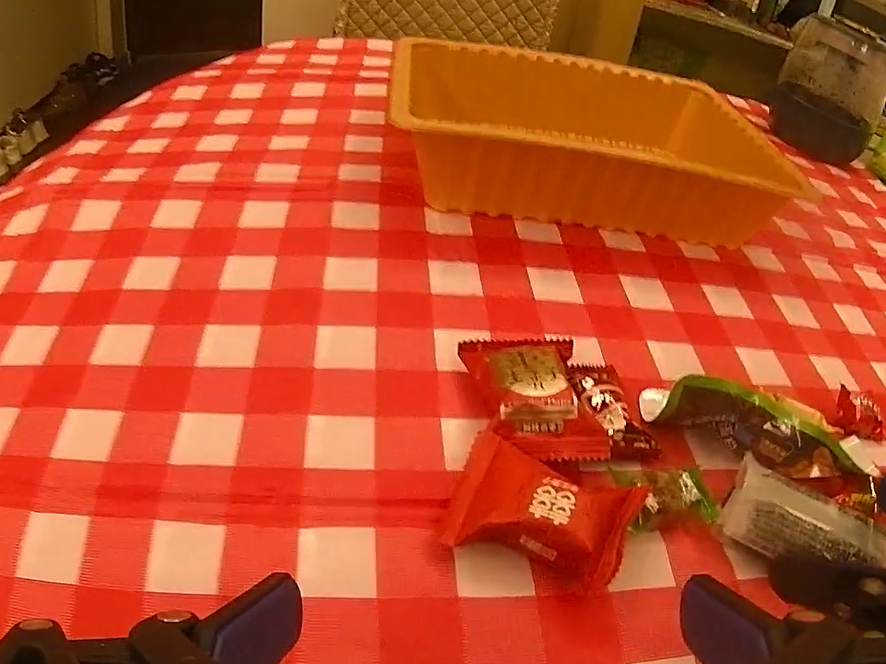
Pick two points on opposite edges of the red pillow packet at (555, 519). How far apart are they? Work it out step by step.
True span ≈ 6.3 cm
Opposite edges: (458, 483), (623, 544)
Span in pixels = sqrt((623 - 458)^2 + (544 - 483)^2) = 176 px
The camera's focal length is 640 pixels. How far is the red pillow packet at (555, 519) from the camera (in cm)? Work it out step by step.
Distance from the camera = focal length * true span / span in pixels = 640 * 6.3 / 176 = 22.9 cm
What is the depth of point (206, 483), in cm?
22.9
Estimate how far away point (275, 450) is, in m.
0.244
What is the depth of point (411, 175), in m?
0.400
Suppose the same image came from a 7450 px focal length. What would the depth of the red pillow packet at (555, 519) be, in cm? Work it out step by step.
Distance from the camera = focal length * true span / span in pixels = 7450 * 6.3 / 176 = 266.7 cm
